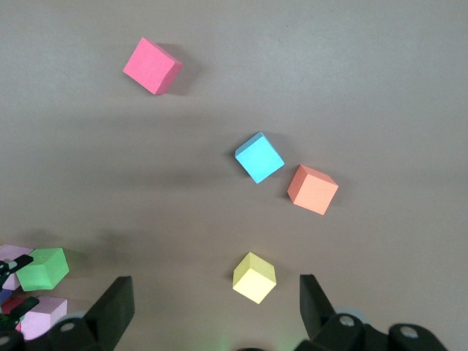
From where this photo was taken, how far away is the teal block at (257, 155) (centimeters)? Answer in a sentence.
The depth of the teal block at (257, 155) is 46.9 centimeters.
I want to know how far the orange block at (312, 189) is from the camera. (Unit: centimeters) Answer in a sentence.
In camera coordinates, the orange block at (312, 189) has a depth of 48.0 centimeters.
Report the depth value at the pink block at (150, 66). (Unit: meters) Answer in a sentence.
The pink block at (150, 66) sits 0.431 meters from the camera.
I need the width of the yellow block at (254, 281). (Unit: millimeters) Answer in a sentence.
To grasp the yellow block at (254, 281), the gripper must open about 82 millimeters.
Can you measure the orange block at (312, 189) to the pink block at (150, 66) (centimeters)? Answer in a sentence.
Measured in 3D, the distance from the orange block at (312, 189) to the pink block at (150, 66) is 32.7 centimeters.
